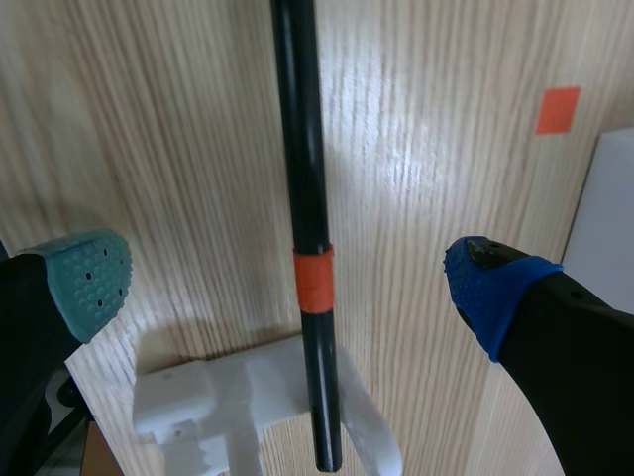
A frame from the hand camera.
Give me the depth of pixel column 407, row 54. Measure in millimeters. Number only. 128
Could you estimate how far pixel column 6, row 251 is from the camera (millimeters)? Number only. 113
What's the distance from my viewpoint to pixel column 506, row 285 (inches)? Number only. 3.3
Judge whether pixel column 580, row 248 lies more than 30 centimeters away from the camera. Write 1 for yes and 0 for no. 0
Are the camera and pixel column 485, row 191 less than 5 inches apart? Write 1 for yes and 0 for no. 0
